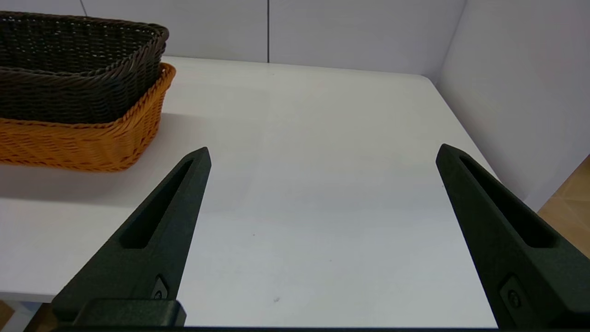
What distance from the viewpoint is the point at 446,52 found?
637 mm

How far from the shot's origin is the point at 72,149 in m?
0.34

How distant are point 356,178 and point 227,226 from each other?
0.17 meters

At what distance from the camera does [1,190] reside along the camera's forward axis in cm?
33.7

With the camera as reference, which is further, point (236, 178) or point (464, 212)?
point (236, 178)

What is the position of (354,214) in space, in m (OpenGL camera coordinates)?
(0.065, -0.051, -0.329)

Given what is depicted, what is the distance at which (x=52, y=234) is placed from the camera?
0.29 m

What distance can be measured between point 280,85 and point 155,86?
250 mm

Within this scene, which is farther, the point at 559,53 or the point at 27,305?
the point at 559,53

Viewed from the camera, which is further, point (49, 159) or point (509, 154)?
point (509, 154)

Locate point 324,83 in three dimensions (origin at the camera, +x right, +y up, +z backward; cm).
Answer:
(5.7, 16.7, -59.3)

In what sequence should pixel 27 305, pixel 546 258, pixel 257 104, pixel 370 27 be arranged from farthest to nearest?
pixel 370 27, pixel 257 104, pixel 27 305, pixel 546 258

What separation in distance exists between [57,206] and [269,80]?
407mm

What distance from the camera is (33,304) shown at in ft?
0.81

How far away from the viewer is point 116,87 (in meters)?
0.33

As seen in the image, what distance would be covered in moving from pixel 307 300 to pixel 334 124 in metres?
0.29

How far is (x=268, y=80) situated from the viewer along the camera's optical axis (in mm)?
595

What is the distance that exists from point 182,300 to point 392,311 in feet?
0.57

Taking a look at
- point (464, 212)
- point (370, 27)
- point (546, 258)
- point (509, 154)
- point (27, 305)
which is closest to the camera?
point (546, 258)

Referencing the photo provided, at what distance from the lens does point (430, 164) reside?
403mm

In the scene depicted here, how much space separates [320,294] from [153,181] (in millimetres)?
236

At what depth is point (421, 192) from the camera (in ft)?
1.18

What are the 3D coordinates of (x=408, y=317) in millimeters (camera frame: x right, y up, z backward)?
(93, -124, -244)
